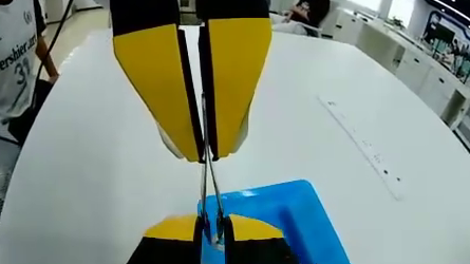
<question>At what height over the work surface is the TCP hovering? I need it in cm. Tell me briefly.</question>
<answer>The drop is 10.7 centimeters.</answer>
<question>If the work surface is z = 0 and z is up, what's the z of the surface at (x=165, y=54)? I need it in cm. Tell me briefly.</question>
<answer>Its height is 20.5 centimeters.</answer>
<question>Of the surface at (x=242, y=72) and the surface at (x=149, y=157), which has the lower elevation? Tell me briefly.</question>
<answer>The surface at (x=149, y=157) is lower.</answer>
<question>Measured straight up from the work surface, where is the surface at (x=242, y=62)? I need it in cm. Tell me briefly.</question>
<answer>It's 20.4 centimeters up.</answer>
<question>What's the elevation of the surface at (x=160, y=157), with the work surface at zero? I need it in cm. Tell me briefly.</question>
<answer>It's 0.0 centimeters up.</answer>
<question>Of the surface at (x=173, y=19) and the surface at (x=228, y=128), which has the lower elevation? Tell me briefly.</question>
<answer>It's the surface at (x=228, y=128).</answer>
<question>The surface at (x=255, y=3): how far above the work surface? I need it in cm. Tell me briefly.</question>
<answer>Its height is 22.1 centimeters.</answer>
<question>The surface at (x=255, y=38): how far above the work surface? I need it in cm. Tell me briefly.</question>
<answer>It's 21.1 centimeters up.</answer>
